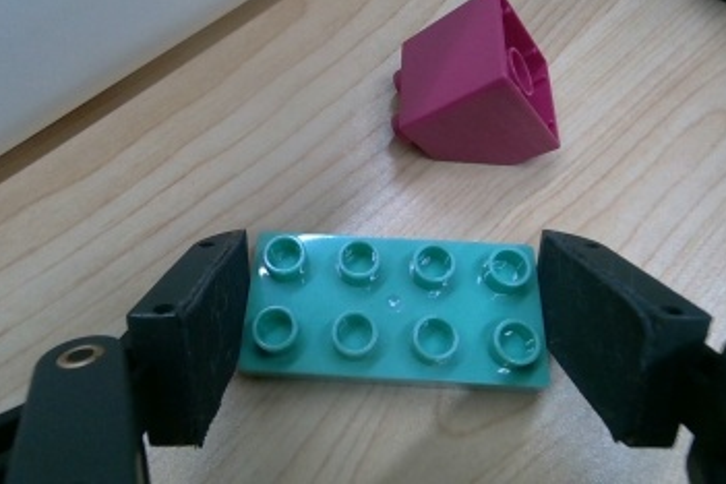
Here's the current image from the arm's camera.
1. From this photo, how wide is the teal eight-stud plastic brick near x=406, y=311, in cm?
2.8 cm
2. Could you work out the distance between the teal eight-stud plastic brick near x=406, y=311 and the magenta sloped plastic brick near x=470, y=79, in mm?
55 mm
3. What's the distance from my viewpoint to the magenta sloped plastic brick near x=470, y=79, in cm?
10.2 cm
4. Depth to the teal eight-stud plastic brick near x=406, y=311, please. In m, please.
0.087 m
